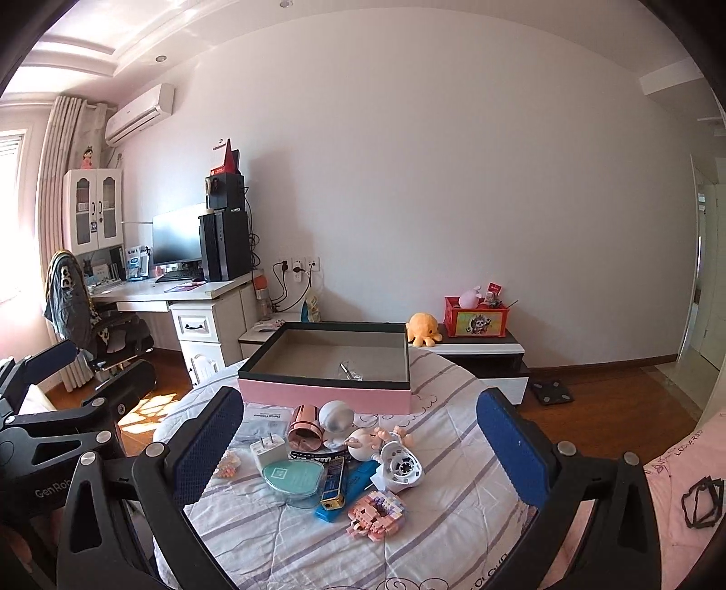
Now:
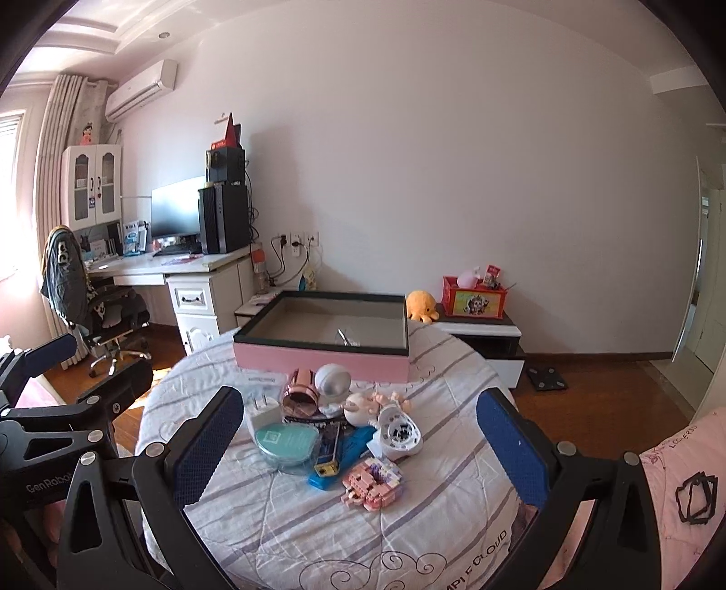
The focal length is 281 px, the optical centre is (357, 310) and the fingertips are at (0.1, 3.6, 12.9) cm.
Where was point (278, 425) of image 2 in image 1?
[284, 462]
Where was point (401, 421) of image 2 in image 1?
[403, 456]
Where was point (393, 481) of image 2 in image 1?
[396, 513]
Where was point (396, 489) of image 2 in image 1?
[399, 521]
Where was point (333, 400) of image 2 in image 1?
[337, 435]
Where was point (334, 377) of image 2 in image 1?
[337, 414]
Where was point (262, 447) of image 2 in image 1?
[269, 483]
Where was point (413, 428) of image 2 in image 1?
[415, 462]
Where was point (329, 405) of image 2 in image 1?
[333, 440]
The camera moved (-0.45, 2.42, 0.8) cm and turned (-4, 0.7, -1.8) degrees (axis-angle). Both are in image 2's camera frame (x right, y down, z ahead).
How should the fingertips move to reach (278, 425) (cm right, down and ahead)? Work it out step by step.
In image 1: (284, 462)
Lens distortion: too large to triangulate
Estimated depth ≈ 28.8 cm
Right of the camera ≈ -8.9 cm
Down from the camera ≈ 12.9 cm
From the fingertips = (right, down, depth) − fingertips = (-8.9, 12.9, 28.8) − (0.1, 3.6, 12.9) = (-9.0, 9.3, 15.9) cm
Between the fingers? no
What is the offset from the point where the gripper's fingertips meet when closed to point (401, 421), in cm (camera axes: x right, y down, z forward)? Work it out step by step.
In image 1: (403, 456)
Lens distortion: too large to triangulate
Estimated depth ≈ 28.7 cm
Right of the camera ≈ 4.8 cm
Down from the camera ≈ 12.1 cm
From the fingertips = (right, down, depth) − fingertips = (4.8, 12.1, 28.7) − (0.1, 3.6, 12.9) = (4.7, 8.5, 15.8) cm
Between the fingers? no
